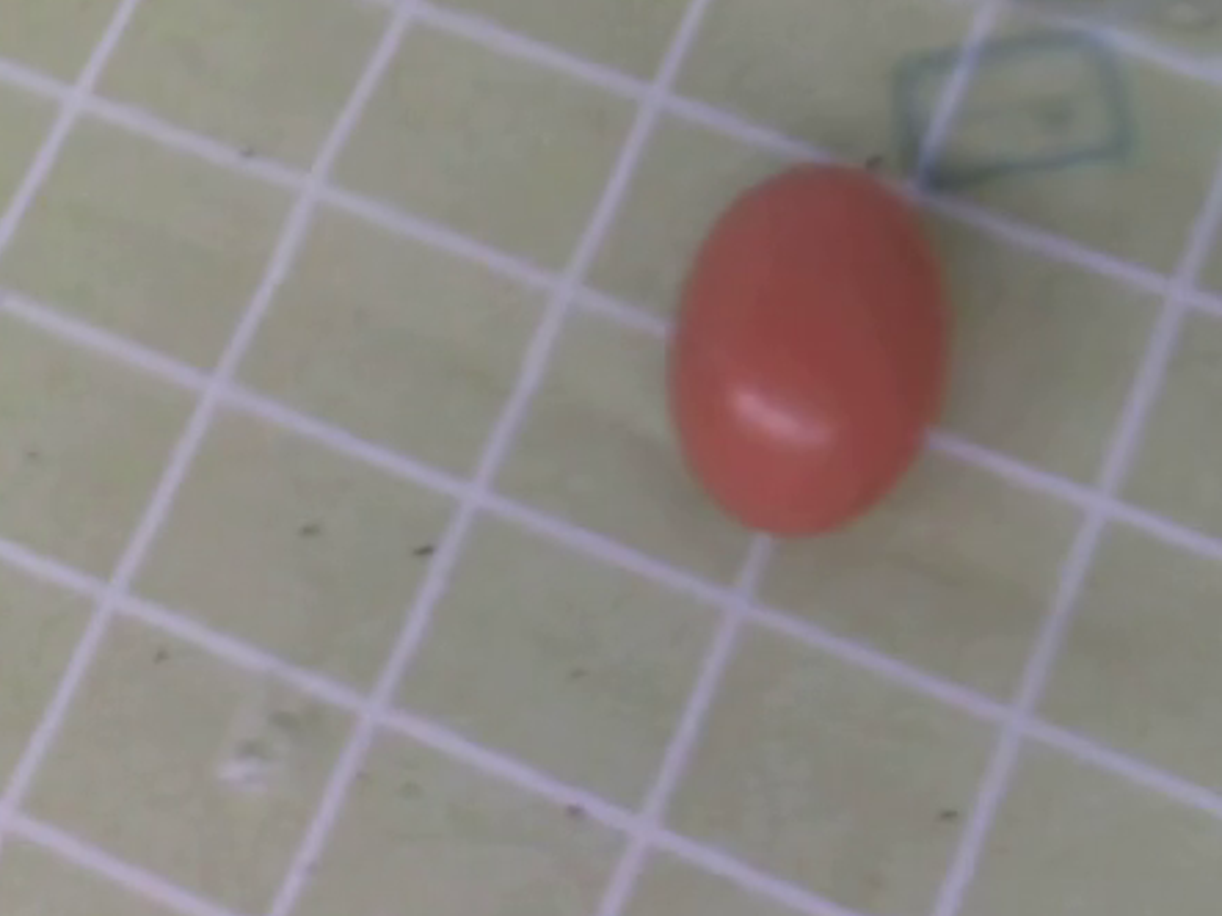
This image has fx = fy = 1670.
the egg @ <806, 343> width estimate: 41 mm
camera depth of the egg @ <806, 343>: 240 mm
